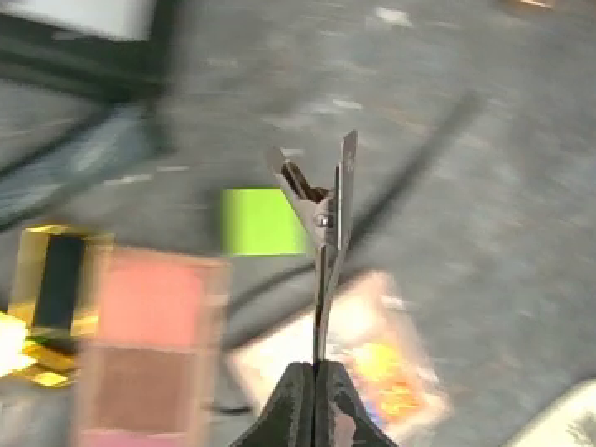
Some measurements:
what depth is the spot at (x=303, y=437) at
Measure in m. Format: JSON
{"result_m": 0.097}

Please tell me the depth of the spot at (x=38, y=247) as seen from the camera. Measure in m. Format: JSON
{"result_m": 0.242}

How far from the camera would you say the spot at (x=591, y=394) is? Measure in m. Format: JSON
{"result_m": 0.331}

